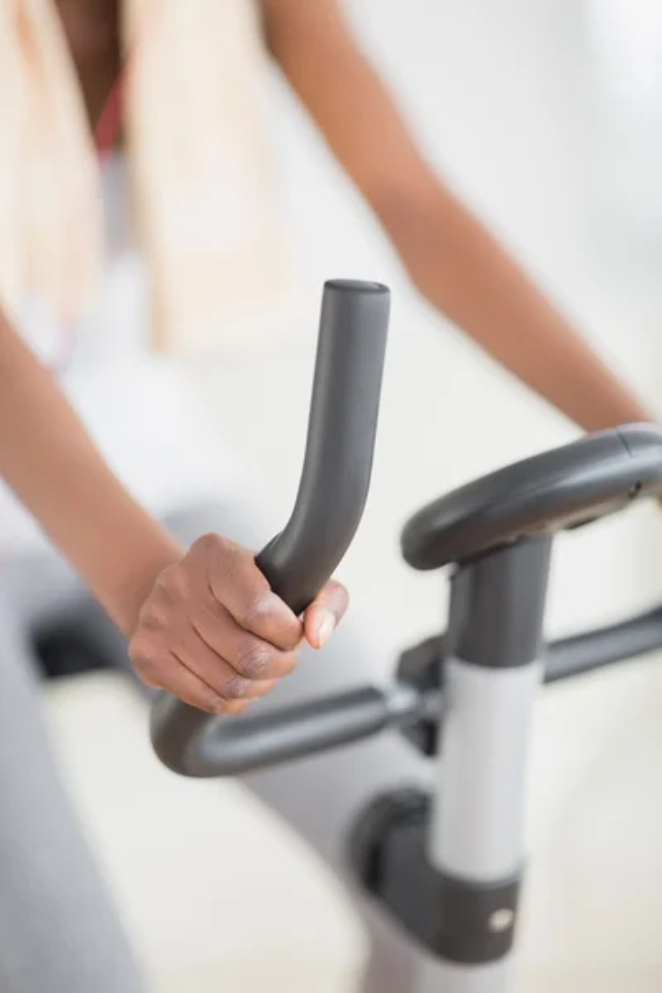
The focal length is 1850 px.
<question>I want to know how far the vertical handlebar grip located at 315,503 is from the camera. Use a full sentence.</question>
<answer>The range from the camera to the vertical handlebar grip located at 315,503 is 70.5 cm.</answer>
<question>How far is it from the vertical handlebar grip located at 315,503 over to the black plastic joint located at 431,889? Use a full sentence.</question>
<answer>The actual distance between the vertical handlebar grip located at 315,503 and the black plastic joint located at 431,889 is close to 30.0 cm.</answer>
